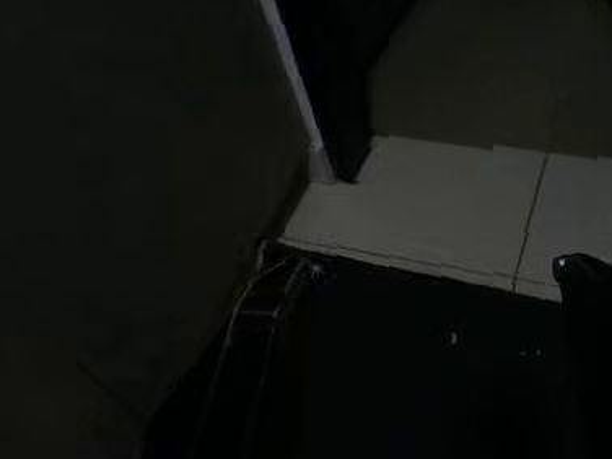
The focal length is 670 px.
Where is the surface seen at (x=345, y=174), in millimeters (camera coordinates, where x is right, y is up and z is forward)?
(68, 94, 1119)

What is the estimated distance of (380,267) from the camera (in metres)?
1.007

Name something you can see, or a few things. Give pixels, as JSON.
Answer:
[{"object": "dark floor mat", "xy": [422, 435]}]

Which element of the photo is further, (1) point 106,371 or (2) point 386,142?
(2) point 386,142

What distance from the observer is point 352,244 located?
1049mm

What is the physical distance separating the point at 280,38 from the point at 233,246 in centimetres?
30.1

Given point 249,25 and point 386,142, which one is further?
point 386,142

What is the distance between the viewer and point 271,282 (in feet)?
0.312

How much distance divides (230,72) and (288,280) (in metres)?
0.812

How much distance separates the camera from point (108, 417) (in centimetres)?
79.5

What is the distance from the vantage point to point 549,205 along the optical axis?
0.981 m

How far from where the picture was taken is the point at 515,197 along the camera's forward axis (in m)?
1.011

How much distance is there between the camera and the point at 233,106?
2.930ft

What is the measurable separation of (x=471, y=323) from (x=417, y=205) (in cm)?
23.3

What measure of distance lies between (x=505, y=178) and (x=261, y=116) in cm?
40.5

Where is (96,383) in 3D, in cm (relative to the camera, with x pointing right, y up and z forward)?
(-22.8, -16.8, 76.8)

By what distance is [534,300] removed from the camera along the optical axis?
0.896 metres
